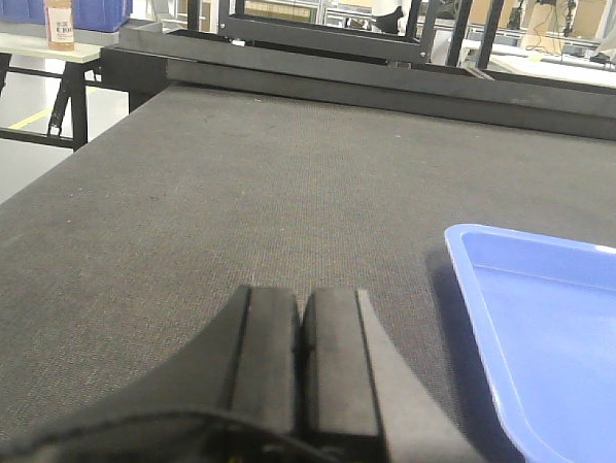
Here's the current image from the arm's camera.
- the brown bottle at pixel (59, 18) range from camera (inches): 43.6
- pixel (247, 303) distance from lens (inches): 4.0
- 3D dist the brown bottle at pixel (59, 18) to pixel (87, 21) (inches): 7.1
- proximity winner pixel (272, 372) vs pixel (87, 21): pixel (272, 372)
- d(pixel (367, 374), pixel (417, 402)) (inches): 0.4
